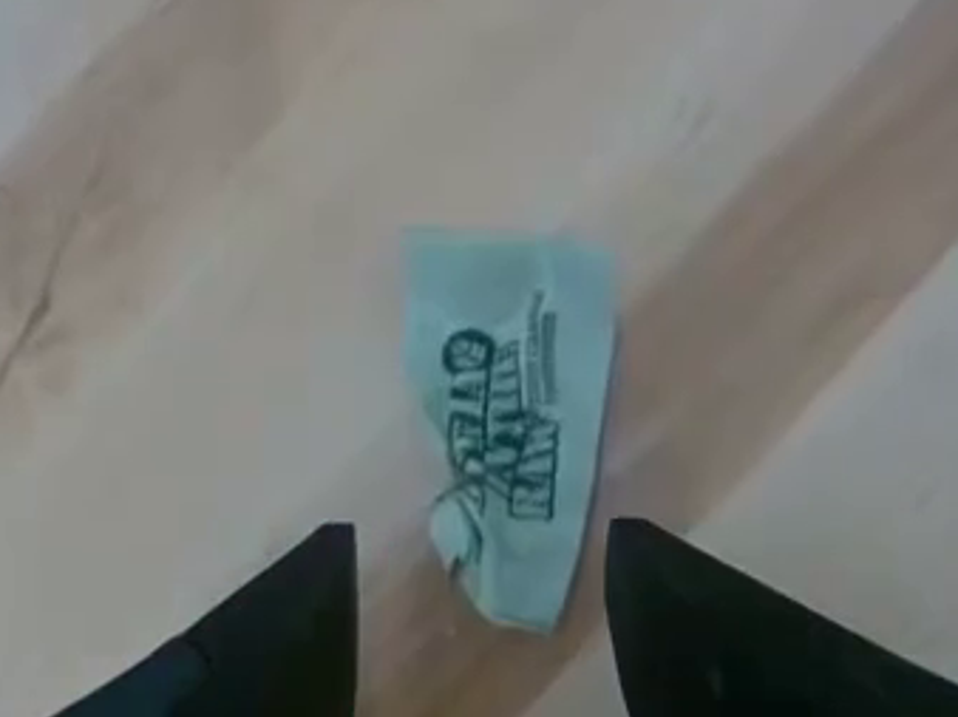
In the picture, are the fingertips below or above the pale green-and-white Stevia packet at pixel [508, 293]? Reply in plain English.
The fingertips appear below the pale green-and-white Stevia packet at pixel [508, 293] in the picture.
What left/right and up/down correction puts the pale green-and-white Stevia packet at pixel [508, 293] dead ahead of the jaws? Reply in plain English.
0.5 centimeters right and 2.4 centimeters up.
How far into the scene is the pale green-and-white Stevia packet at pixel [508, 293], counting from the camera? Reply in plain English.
It's 13.8 centimeters away.
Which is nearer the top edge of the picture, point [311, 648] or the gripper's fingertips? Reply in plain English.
The gripper's fingertips are nearer the top of the picture than point [311, 648].
